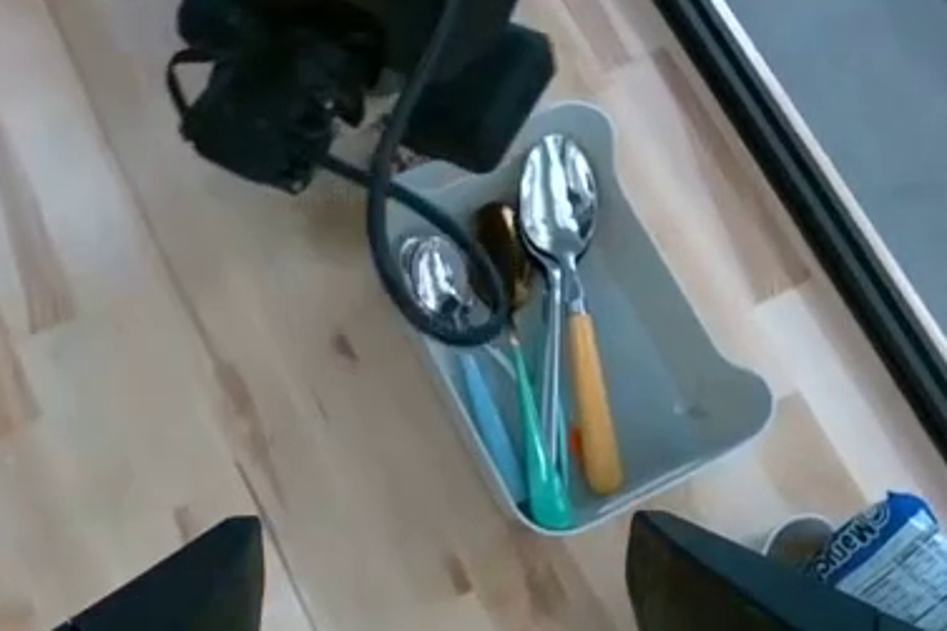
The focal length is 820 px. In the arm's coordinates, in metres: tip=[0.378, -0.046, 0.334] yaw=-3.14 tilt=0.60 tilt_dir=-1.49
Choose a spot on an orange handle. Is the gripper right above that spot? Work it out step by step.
Orange handle: pixel (604, 471)
Going straight down, the gripper lands at: (436, 608)
Error right in the picture ≈ 0.090 m
Error up in the picture ≈ 0.072 m
Picture right, in the arm's axes = (cos(yaw), sin(yaw)) = (cos(-3.14), sin(-3.14)) = (-1.000, -0.002)
Picture up, in the arm's axes = (-sin(yaw), cos(yaw)) = (0.002, -1.000)
Move = error right × picture right + error up × picture up = 0.090 × (-1.000, -0.002) + 0.072 × (0.002, -1.000) = (-0.090, -0.072) m
New position = tip + move = (0.378, -0.046) + (-0.090, -0.072) = (0.288, -0.118) m
Length of the move = √((-0.090)² + (-0.072)²) = 0.115 m
Lined up (within 0.02 m)? 0.115 ≥ 0.02, so no
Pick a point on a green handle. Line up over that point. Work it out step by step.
Green handle: pixel (548, 491)
Going straight down, the gripper lands at: (436, 608)
Error right in the picture ≈ 0.060 m
Error up in the picture ≈ 0.061 m
Picture right, in the arm's axes = (cos(yaw), sin(yaw)) = (cos(-3.14), sin(-3.14)) = (-1.000, -0.002)
Picture up, in the arm's axes = (-sin(yaw), cos(yaw)) = (0.002, -1.000)
Move = error right × picture right + error up × picture up = 0.060 × (-1.000, -0.002) + 0.061 × (0.002, -1.000) = (-0.060, -0.061) m
New position = tip + move = (0.378, -0.046) + (-0.060, -0.061) = (0.318, -0.107) m
Length of the move = √((-0.060)² + (-0.061)²) = 0.086 m
Already lined up (within 0.02 m)? 0.086 ≥ 0.02, so no
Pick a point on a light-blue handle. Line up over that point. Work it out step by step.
Light-blue handle: pixel (481, 400)
Going straight down, the gripper lands at: (436, 608)
Error right in the picture ≈ 0.025 m
Error up in the picture ≈ 0.113 m
Picture right, in the arm's axes = (cos(yaw), sin(yaw)) = (cos(-3.14), sin(-3.14)) = (-1.000, -0.002)
Picture up, in the arm's axes = (-sin(yaw), cos(yaw)) = (0.002, -1.000)
Move = error right × picture right + error up × picture up = 0.025 × (-1.000, -0.002) + 0.113 × (0.002, -1.000) = (-0.025, -0.113) m
New position = tip + move = (0.378, -0.046) + (-0.025, -0.113) = (0.353, -0.159) m
Length of the move = √((-0.025)² + (-0.113)²) = 0.116 m
Already lined up (within 0.02 m)? 0.116 ≥ 0.02, so no
